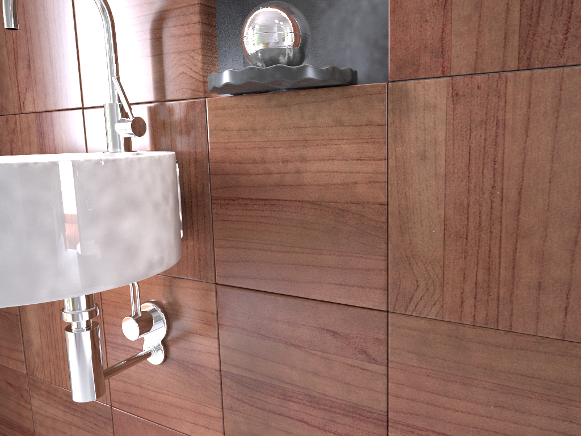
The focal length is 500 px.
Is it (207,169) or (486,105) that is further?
(207,169)

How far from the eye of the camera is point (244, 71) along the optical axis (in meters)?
0.65

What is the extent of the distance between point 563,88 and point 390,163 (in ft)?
0.72

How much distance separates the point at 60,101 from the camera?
1026 millimetres

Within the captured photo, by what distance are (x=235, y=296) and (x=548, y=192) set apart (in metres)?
0.51

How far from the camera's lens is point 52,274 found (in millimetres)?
595

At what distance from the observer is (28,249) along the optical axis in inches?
22.9

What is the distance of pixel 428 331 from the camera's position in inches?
27.1

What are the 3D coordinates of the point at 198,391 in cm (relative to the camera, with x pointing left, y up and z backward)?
(17, -33, -94)

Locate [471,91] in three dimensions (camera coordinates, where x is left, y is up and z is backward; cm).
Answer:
(-22, 15, -61)

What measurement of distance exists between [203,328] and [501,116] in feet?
1.99

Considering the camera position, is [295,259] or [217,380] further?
[217,380]

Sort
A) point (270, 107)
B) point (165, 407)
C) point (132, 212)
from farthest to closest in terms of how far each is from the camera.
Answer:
point (165, 407), point (270, 107), point (132, 212)

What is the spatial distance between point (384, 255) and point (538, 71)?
30cm

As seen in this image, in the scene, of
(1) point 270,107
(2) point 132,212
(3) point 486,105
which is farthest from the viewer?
(1) point 270,107

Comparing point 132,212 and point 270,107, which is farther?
point 270,107

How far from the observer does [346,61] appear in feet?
2.67

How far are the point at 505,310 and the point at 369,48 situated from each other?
1.44ft

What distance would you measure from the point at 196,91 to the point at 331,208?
31 centimetres

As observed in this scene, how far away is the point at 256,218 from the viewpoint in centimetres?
81

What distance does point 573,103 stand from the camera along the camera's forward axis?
56 cm

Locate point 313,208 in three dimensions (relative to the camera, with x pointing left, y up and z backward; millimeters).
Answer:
(-34, 14, -753)

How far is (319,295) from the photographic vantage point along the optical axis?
77 cm
